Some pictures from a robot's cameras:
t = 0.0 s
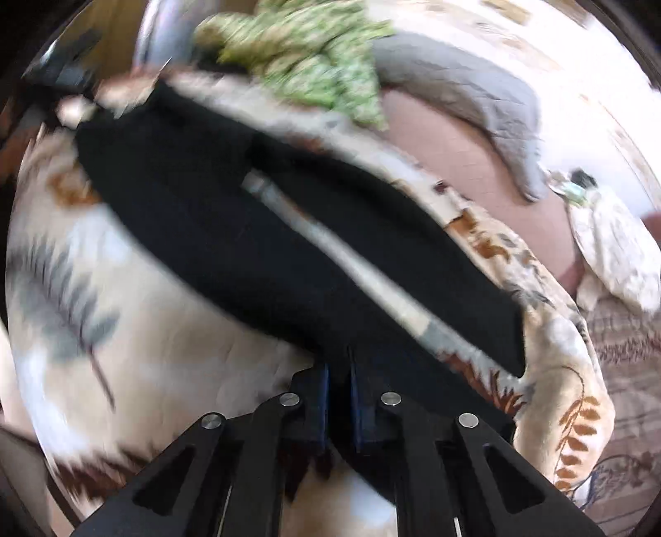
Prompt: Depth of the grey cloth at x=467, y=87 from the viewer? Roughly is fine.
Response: About 37 cm

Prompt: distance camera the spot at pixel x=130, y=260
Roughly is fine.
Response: About 12 cm

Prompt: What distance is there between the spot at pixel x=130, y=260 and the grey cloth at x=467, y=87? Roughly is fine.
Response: About 64 cm

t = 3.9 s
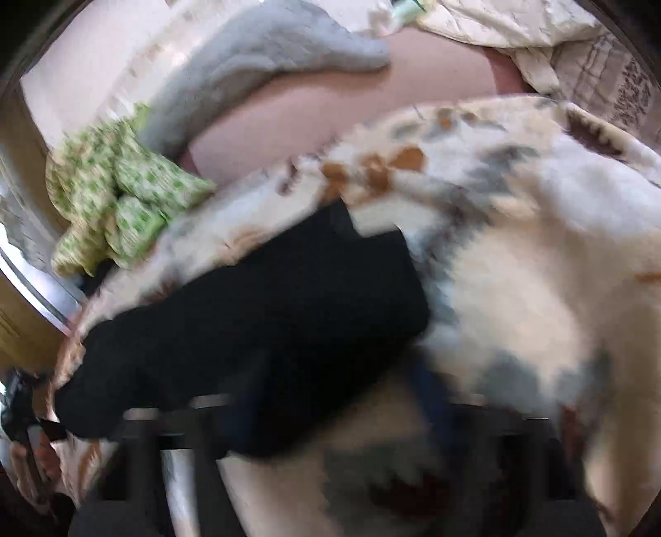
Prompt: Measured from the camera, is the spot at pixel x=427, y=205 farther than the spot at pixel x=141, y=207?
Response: Nope

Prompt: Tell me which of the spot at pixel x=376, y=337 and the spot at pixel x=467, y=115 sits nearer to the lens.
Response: The spot at pixel x=376, y=337

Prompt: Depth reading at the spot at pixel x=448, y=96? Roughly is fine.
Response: About 30 cm

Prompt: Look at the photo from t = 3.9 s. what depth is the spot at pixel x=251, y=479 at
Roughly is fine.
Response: About 10 cm

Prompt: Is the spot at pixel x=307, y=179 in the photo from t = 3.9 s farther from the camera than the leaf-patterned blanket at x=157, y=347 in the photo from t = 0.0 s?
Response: Yep

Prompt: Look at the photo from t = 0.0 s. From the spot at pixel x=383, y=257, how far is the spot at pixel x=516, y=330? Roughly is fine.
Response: About 18 cm

